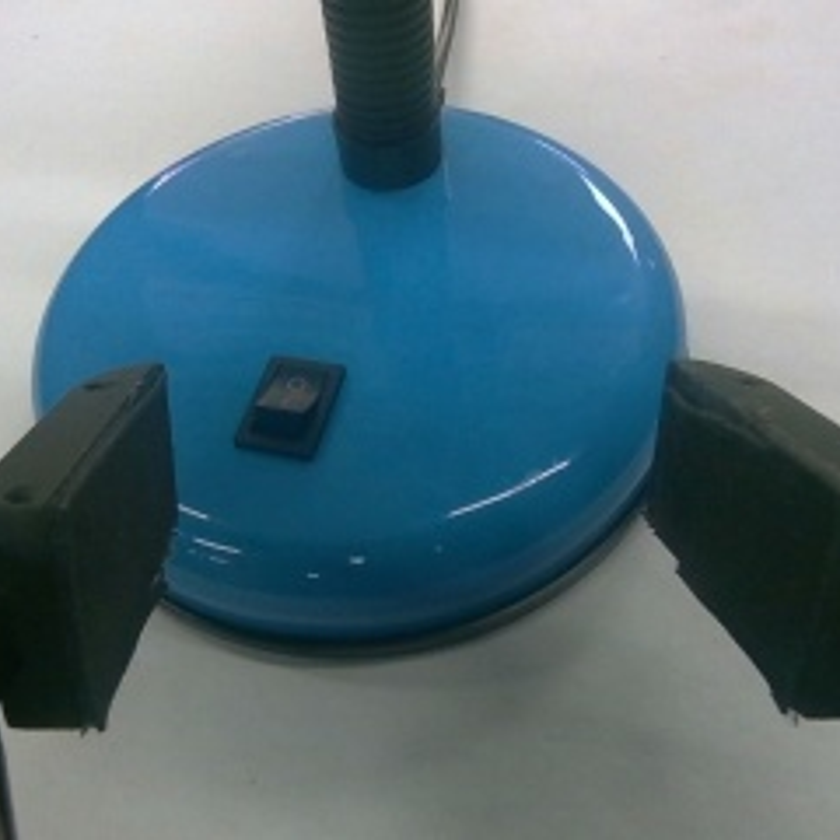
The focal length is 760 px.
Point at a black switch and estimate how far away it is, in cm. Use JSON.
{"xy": [285, 418], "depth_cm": 13.8}
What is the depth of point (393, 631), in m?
0.132
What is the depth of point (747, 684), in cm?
12.8
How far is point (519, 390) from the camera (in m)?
0.140
